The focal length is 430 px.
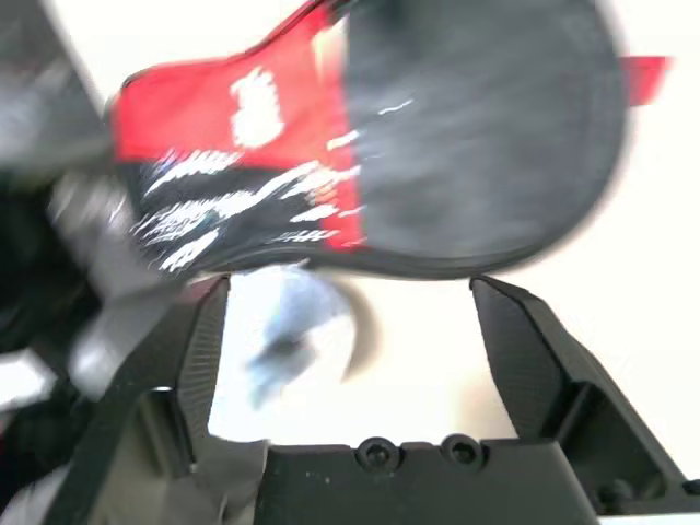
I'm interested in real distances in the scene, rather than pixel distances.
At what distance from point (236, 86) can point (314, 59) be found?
59 millimetres

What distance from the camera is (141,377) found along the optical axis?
3.22 inches

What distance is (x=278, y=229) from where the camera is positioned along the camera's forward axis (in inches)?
11.90

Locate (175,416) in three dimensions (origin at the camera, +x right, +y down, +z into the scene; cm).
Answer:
(-3.3, 3.0, 8.3)

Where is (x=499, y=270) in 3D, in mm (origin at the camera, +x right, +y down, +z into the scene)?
(98, 5, 273)

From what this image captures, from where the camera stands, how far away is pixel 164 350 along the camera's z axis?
0.088m

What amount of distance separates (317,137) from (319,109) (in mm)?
18

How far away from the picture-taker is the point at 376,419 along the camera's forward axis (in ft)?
0.983

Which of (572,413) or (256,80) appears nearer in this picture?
(572,413)

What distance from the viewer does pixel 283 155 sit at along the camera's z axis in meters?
0.297

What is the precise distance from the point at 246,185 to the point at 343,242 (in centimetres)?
8.1

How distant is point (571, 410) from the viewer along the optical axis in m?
0.087

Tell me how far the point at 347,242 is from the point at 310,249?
1.05 inches

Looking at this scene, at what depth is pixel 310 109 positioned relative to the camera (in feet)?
0.947

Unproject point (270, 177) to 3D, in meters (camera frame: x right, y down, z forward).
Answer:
(-0.051, -0.059, 0.302)

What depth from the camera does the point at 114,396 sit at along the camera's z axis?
0.078m

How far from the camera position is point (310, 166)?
29.5 cm

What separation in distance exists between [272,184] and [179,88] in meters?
0.099

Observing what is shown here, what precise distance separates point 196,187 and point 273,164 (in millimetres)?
62
